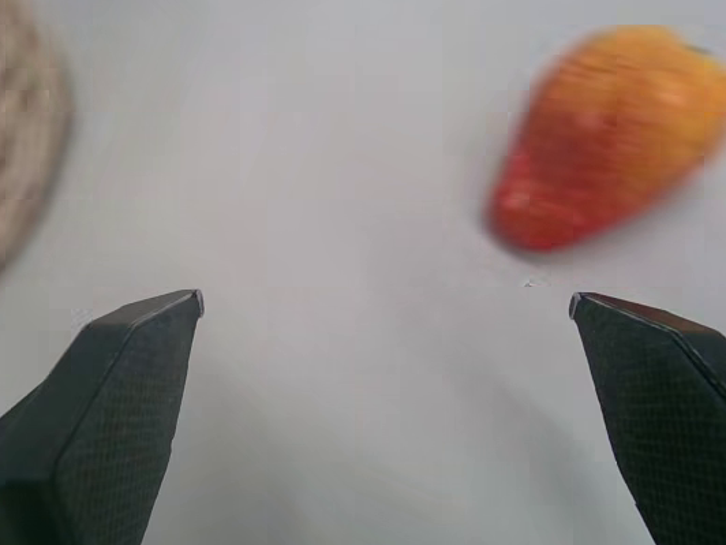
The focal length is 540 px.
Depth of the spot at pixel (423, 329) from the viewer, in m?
0.155
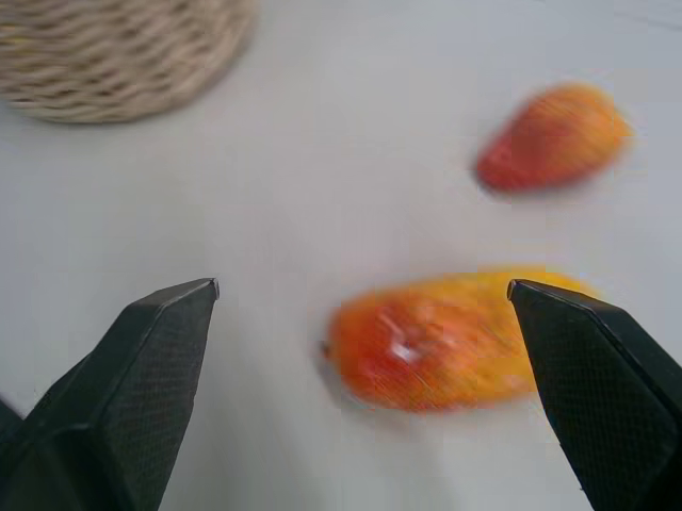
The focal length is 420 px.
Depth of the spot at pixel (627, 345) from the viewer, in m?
0.065
